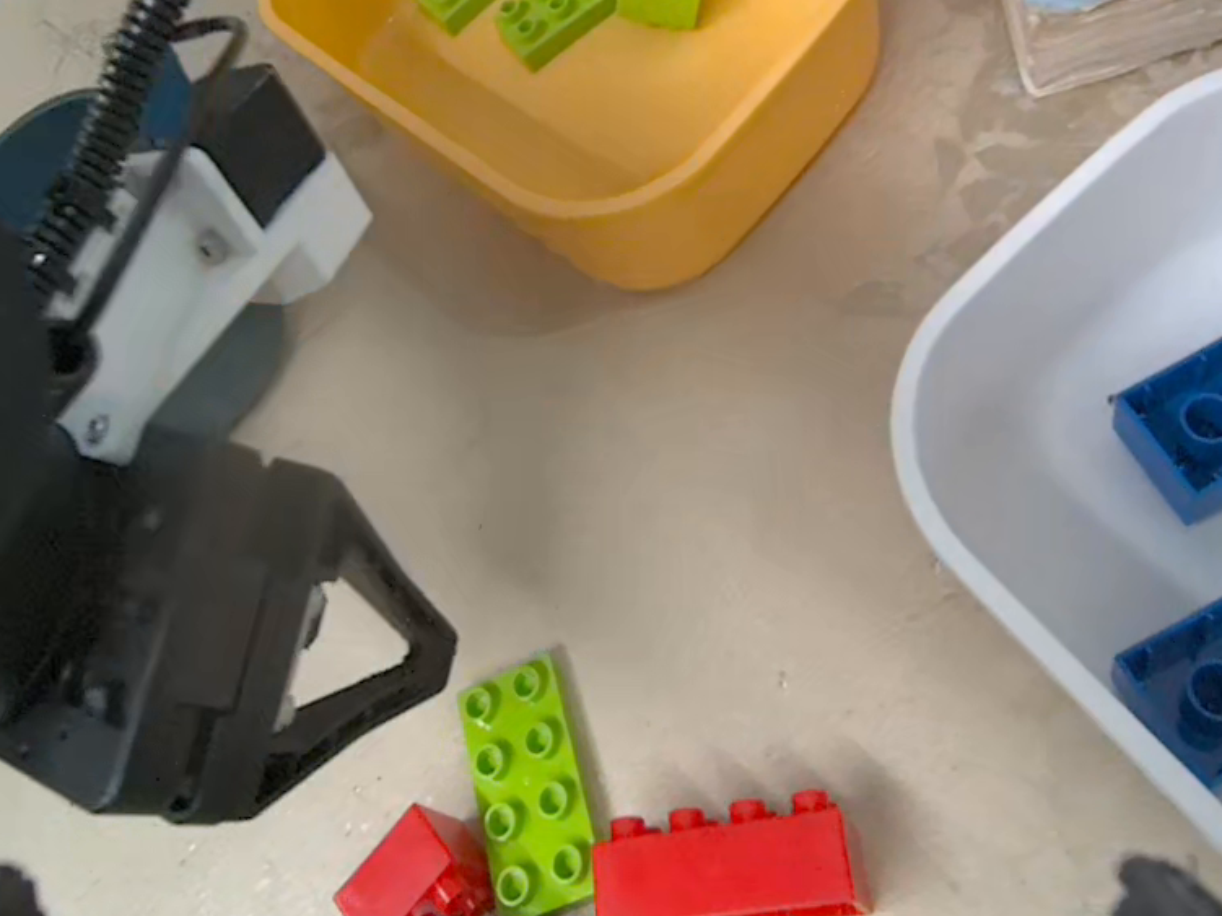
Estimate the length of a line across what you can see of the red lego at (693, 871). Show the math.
Physical size ≈ 6.6 cm
Edge pixels: (596, 884), (853, 850)
Size in pixels = √((853 − 596)² + (884 − 850)²) = 259 px
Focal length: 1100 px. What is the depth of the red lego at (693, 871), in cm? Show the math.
Depth = focal length × physical size / size in pixels = 1100 × 6.6 / 259 = 28.0 cm
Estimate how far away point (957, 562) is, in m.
0.252
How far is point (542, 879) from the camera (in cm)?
30.8
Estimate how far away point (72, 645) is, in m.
0.210
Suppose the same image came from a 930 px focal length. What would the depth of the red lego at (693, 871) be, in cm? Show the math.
Depth = focal length × physical size / size in pixels = 930 × 6.6 / 259 = 23.7 cm
